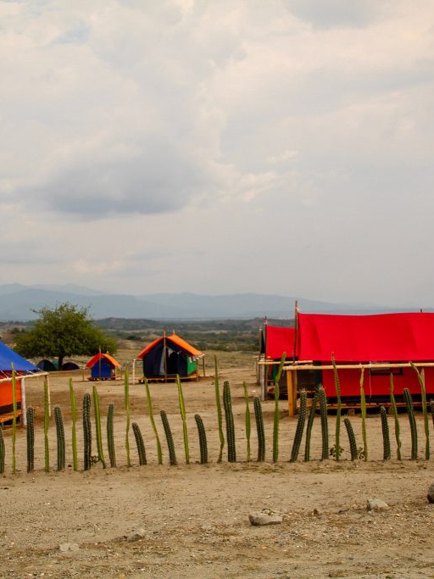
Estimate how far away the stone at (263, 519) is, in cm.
696.9
